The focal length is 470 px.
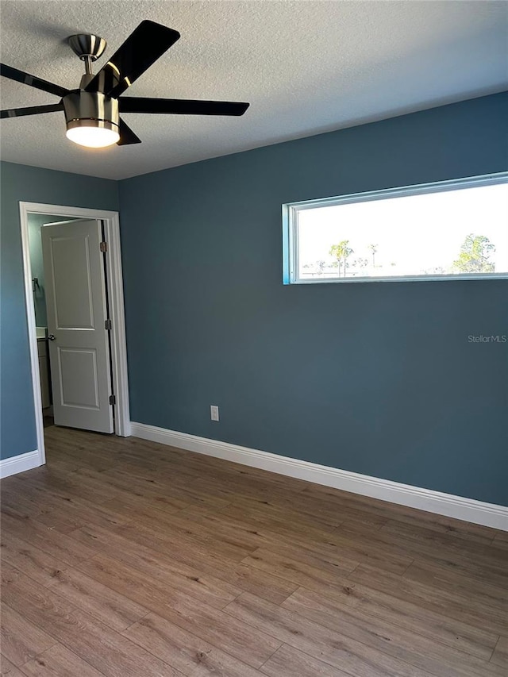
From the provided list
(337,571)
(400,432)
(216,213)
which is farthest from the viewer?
(216,213)

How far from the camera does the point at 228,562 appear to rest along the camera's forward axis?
2479 mm

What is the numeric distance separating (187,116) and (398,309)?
1.71 meters

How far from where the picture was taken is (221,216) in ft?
12.2

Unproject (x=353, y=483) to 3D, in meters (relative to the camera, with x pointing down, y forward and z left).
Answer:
(1.00, 3.22, -0.69)

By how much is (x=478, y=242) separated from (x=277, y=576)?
84.2 inches

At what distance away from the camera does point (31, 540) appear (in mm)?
2723

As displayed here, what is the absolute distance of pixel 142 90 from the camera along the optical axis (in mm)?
2346

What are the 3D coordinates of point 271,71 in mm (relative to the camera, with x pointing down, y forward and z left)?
(-1228, 2143, -78)

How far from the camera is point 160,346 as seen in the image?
4.27 m

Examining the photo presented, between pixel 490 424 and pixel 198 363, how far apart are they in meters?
2.28

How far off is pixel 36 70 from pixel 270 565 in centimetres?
264

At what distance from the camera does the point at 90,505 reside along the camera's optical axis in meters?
3.16

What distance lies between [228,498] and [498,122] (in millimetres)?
2793

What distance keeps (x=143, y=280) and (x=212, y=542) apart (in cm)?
251

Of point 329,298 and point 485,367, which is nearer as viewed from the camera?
point 485,367

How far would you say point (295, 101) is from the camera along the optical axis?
2518 millimetres

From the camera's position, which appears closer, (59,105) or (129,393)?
(59,105)

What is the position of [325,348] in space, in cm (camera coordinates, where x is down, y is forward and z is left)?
(7, 327, -50)

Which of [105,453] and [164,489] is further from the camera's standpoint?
[105,453]

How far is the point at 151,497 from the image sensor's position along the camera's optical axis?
326cm

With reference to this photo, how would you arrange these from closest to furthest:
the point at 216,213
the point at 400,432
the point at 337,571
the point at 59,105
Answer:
the point at 59,105
the point at 337,571
the point at 400,432
the point at 216,213

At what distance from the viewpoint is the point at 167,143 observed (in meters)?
3.21
